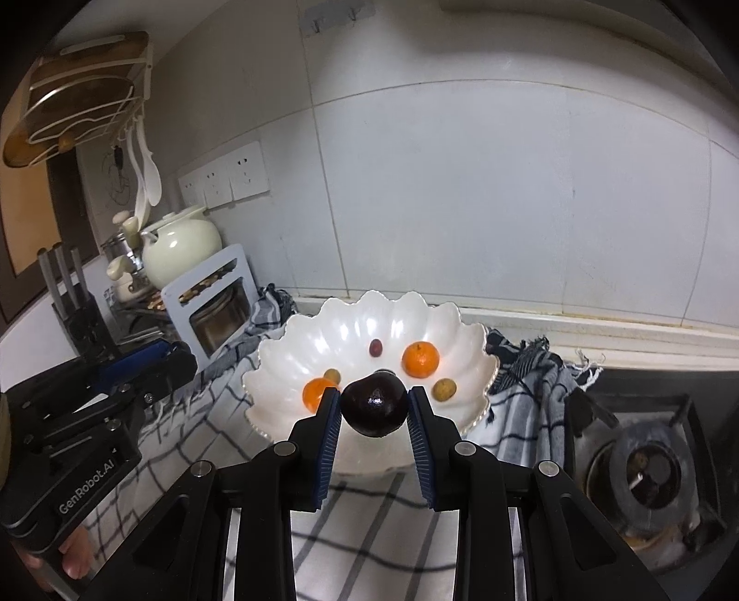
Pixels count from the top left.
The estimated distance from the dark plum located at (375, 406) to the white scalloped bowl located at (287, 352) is 285 mm.
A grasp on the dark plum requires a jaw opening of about 28 mm.
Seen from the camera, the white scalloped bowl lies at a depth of 368 mm.
